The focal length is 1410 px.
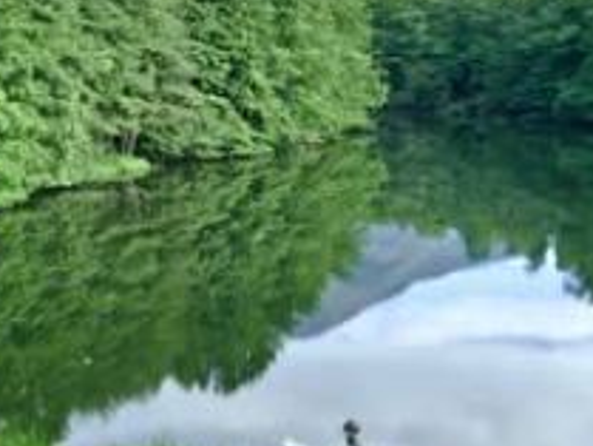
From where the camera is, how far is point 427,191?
70585 mm

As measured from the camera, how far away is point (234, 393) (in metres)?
33.2

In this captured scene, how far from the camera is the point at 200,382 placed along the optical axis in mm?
34226

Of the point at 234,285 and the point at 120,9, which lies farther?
the point at 120,9

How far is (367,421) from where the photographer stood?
1206 inches

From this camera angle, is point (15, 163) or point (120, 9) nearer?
point (15, 163)

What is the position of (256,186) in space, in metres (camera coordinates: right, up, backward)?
(-1.99, 1.84, -69.77)

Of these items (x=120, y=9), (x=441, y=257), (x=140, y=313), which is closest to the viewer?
(x=140, y=313)

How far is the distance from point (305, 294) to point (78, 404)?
590 inches

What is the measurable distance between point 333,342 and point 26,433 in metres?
12.7

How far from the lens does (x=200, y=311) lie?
41.9m

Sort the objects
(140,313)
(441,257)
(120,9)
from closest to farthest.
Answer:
(140,313)
(441,257)
(120,9)

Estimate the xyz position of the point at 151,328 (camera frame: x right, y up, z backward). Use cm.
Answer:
(-408, -294, -3954)

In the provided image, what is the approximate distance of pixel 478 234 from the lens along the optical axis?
195ft

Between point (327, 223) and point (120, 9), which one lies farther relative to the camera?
point (120, 9)

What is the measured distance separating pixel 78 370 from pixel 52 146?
98.8ft

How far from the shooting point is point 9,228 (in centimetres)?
5463

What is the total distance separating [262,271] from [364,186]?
23.4 meters

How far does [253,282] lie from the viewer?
46.5 metres

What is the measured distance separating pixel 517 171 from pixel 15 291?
40651mm

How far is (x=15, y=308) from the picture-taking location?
41.4m

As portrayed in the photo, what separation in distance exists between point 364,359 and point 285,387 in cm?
397

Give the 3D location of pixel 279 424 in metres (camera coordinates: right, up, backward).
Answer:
(-0.38, -4.31, -30.39)
